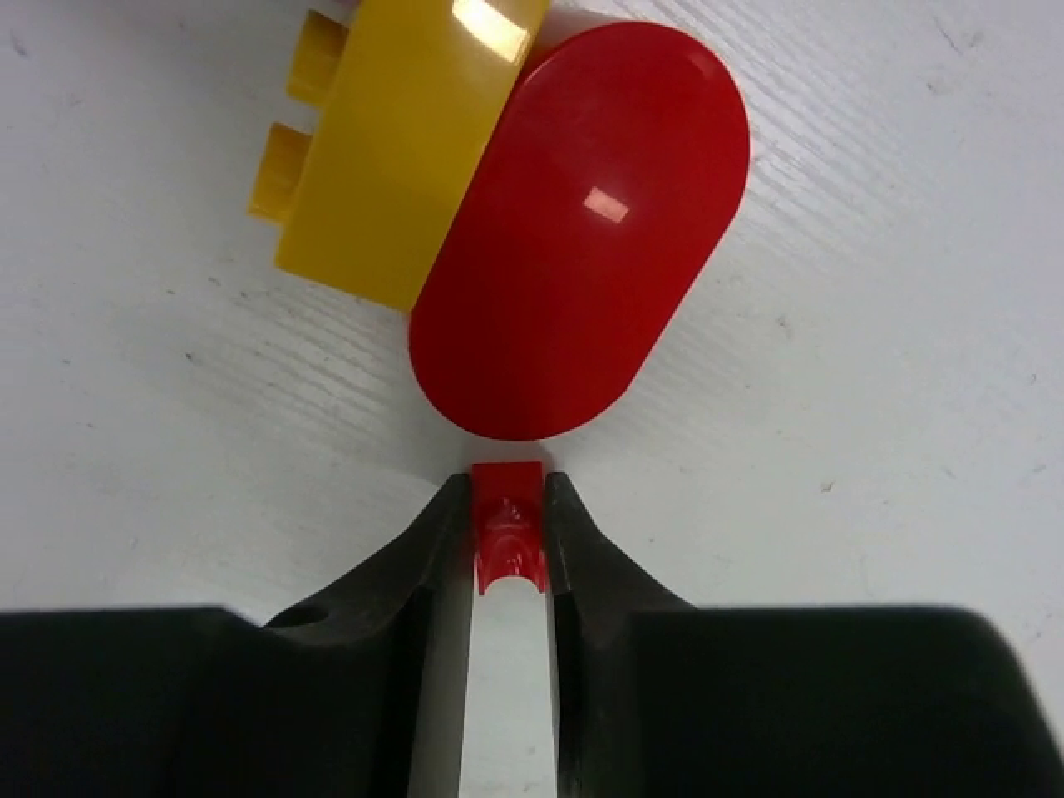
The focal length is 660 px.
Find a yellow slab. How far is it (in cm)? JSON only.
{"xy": [411, 87], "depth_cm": 7.2}
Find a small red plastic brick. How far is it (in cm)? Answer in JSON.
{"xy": [507, 489], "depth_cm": 14.2}
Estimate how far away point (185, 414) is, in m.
0.135
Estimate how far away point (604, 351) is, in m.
0.100
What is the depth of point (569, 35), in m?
0.077
